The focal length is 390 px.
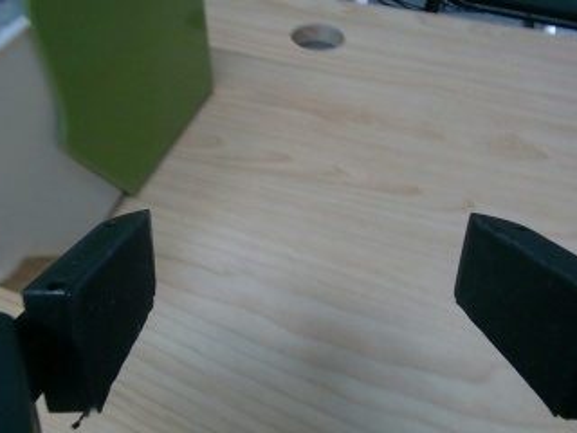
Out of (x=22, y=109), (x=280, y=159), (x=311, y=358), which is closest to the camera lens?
(x=22, y=109)

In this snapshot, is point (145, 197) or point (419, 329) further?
point (145, 197)

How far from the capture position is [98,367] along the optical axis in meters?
0.066

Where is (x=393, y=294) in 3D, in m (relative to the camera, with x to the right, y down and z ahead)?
(0.054, 0.040, 0.205)

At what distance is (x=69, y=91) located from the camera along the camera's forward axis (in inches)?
6.31

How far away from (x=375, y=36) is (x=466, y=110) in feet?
0.398

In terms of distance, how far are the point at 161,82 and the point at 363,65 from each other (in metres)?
0.182

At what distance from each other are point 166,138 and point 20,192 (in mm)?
113

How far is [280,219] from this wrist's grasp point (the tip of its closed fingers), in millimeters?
118

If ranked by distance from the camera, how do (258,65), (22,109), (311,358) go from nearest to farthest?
1. (22,109)
2. (311,358)
3. (258,65)

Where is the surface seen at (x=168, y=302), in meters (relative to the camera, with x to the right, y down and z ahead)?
(-0.061, 0.043, 0.195)

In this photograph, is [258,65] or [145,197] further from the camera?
[258,65]

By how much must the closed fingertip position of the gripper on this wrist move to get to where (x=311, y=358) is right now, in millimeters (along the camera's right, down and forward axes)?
(8, 59, 70)

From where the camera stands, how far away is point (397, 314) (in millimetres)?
198

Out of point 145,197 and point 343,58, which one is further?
point 343,58

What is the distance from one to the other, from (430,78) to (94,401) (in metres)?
0.335

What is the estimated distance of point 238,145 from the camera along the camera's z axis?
0.269 meters

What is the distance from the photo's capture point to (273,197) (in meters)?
0.241

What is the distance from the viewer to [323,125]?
0.286 m

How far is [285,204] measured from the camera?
23.8cm

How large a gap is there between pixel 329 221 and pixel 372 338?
72 mm

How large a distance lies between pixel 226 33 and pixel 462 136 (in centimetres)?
23.0

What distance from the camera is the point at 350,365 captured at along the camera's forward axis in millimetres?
181

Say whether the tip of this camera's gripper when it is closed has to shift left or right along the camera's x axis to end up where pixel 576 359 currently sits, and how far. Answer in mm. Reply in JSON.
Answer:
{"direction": "right", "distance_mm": 44}

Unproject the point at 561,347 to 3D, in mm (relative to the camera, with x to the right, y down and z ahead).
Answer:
(46, 22, 68)

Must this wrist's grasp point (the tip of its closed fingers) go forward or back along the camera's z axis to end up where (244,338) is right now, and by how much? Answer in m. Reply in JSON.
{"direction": "forward", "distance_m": 0.073}

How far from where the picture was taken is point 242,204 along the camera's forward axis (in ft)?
0.776
